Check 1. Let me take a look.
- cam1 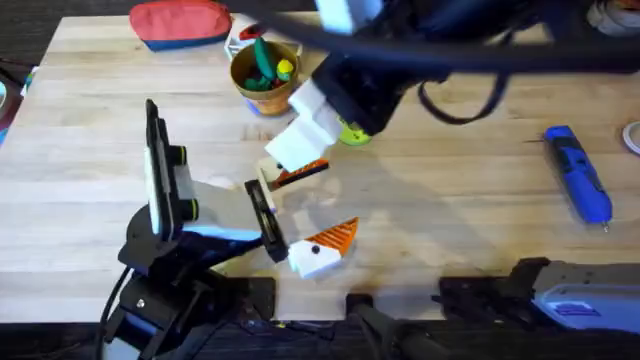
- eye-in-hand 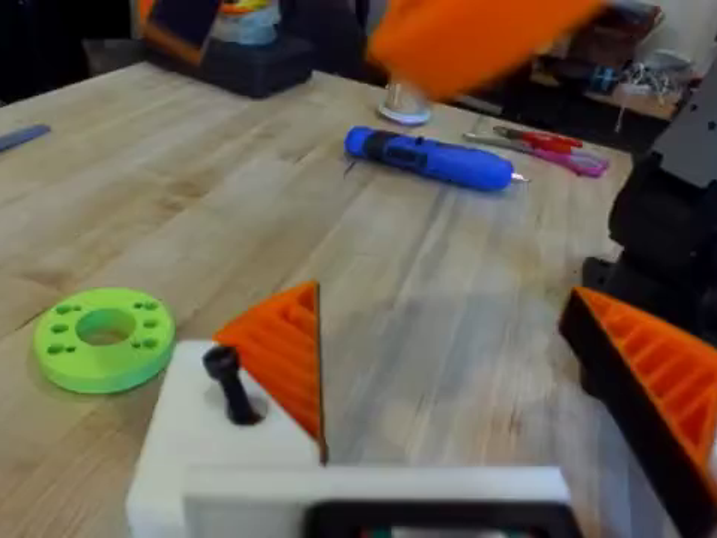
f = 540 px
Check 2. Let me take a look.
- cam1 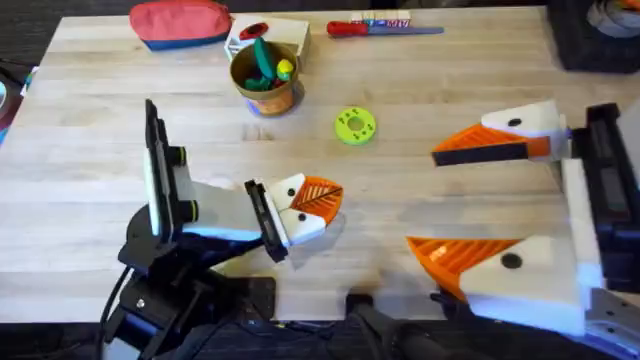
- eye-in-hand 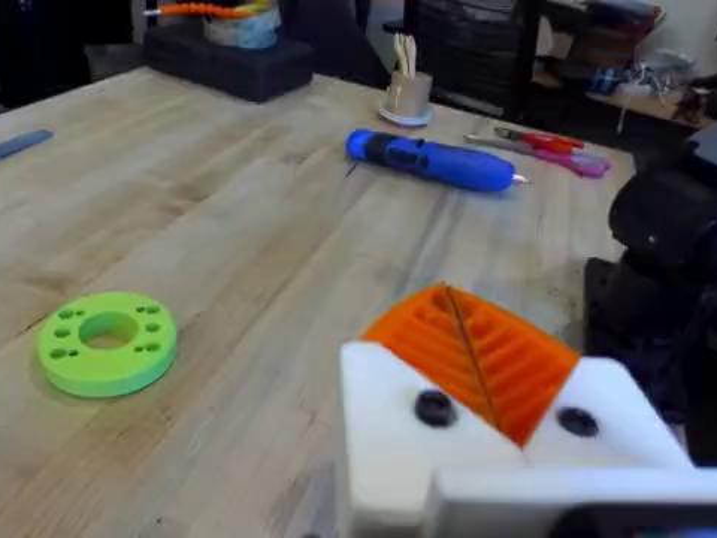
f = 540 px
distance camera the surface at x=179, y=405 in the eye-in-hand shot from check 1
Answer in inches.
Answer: 6.1 inches.
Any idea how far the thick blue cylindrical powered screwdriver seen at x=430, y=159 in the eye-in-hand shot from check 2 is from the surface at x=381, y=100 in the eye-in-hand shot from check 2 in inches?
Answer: 11.7 inches.
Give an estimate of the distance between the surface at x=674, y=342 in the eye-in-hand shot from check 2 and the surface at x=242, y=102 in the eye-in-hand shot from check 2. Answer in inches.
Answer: 25.1 inches.
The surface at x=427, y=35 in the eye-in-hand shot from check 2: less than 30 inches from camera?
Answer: No.
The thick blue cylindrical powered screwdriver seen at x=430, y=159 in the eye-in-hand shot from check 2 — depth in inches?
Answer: 26.0 inches.
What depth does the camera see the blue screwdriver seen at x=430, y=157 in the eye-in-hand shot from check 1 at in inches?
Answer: 26.0 inches.
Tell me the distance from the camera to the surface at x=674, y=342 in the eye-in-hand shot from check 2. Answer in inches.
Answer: 17.1 inches.
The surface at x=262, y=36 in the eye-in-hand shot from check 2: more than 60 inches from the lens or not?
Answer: No.
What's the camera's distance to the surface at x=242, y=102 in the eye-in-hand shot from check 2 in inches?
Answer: 31.8 inches.
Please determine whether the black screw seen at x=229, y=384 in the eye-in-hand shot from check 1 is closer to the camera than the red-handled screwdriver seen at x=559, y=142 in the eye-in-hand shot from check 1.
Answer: Yes.
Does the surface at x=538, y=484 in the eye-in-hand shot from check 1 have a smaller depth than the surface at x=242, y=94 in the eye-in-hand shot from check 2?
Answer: Yes.
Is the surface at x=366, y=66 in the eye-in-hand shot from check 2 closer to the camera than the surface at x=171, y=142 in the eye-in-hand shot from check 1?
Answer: No.
